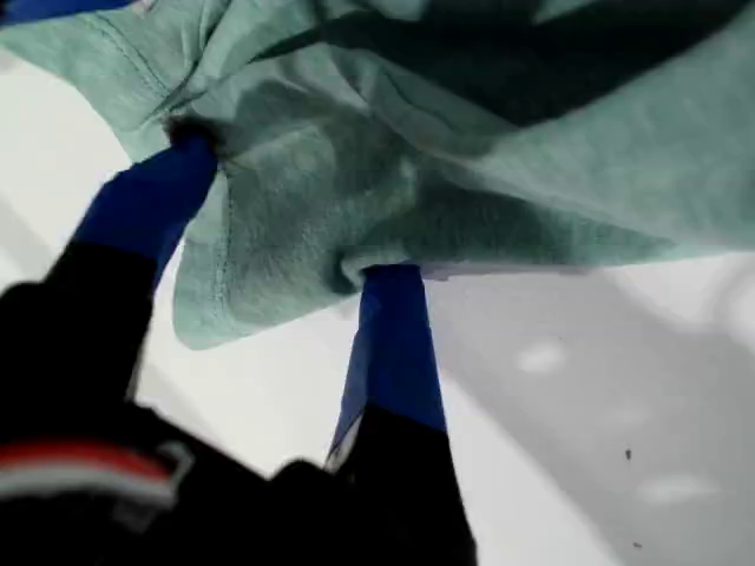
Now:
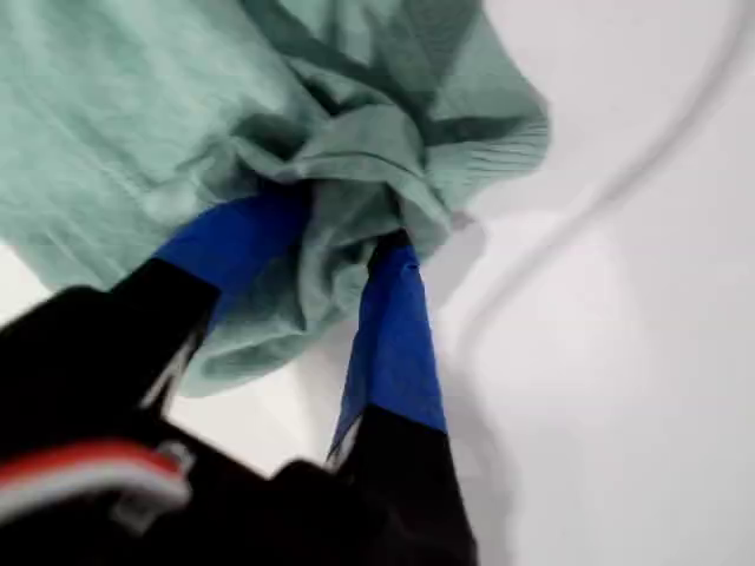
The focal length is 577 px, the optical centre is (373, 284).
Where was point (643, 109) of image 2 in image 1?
out of view
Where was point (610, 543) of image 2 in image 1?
out of view
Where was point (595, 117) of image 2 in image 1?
out of view
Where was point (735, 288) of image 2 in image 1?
out of view
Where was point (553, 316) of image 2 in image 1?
out of view
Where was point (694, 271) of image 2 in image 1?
out of view
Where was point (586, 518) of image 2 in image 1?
out of view
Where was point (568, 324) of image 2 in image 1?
out of view
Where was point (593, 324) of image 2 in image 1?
out of view
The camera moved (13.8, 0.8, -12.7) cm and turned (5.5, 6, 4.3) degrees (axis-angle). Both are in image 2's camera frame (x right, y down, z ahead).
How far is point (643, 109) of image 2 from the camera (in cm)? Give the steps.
Match in image 1: out of view, so can't triangulate
Depth by eye: about 15.8 cm
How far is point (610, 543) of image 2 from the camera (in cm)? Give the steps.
Match in image 1: out of view, so can't triangulate
Depth by eye: about 24.8 cm
